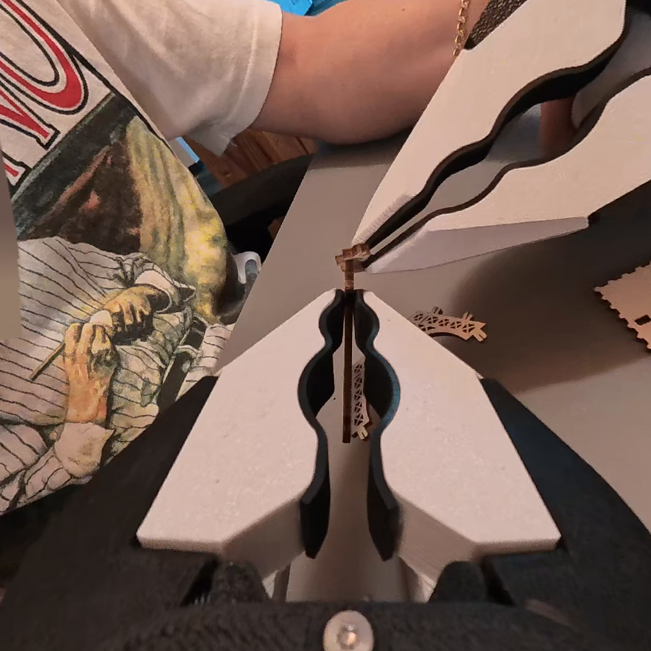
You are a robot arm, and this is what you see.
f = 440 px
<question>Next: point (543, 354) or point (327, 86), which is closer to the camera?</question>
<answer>point (543, 354)</answer>
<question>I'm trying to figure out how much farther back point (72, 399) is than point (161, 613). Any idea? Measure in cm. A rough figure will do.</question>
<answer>23 cm</answer>
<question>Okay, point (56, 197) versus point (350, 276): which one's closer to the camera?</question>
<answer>point (350, 276)</answer>
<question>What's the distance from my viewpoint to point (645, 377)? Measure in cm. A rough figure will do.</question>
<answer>14 cm</answer>
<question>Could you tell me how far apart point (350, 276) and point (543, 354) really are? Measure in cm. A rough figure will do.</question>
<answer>9 cm</answer>
